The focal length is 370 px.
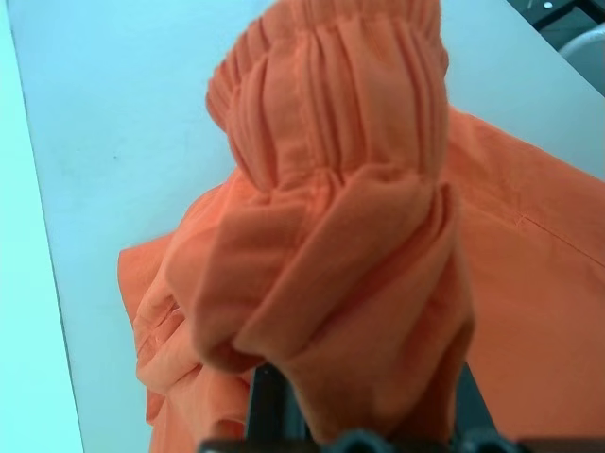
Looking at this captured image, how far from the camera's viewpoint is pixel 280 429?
0.228 ft

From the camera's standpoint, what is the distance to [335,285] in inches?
2.95

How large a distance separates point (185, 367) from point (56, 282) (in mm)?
212

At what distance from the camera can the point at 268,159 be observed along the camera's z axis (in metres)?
0.084

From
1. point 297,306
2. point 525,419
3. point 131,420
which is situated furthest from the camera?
point 131,420

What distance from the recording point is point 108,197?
11.67 inches

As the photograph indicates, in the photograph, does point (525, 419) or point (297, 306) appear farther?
point (525, 419)

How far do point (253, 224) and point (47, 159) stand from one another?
0.330 meters

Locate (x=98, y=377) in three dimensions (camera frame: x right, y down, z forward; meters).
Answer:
(-0.133, 0.098, 0.243)

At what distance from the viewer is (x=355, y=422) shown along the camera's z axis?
2.97 inches

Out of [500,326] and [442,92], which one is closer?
[442,92]

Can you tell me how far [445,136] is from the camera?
0.302 ft

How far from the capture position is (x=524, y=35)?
0.248 metres

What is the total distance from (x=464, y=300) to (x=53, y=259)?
0.310 metres

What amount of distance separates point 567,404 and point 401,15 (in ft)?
0.566

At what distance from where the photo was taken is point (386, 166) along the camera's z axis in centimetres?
8.0

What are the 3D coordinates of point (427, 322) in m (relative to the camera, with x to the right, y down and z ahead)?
(0.026, 0.020, 0.077)

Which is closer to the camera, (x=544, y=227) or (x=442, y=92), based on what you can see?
(x=442, y=92)

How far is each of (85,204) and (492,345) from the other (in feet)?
0.983

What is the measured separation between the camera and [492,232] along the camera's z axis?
6.39 inches

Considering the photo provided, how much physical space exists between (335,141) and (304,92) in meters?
0.012

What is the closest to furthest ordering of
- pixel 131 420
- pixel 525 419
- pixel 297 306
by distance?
1. pixel 297 306
2. pixel 525 419
3. pixel 131 420

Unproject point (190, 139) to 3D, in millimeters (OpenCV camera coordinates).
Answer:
(-88, -70, 294)
